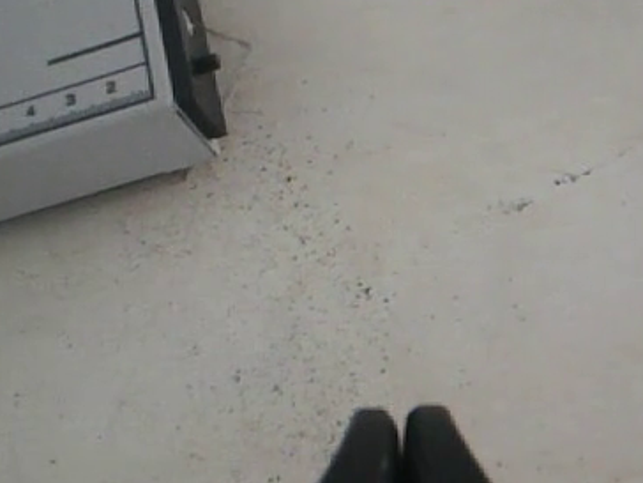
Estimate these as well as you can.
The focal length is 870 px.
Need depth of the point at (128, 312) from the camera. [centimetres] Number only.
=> 23.3
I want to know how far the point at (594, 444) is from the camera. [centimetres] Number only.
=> 19.3
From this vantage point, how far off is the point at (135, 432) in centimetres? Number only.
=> 22.2
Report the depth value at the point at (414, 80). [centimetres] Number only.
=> 23.2
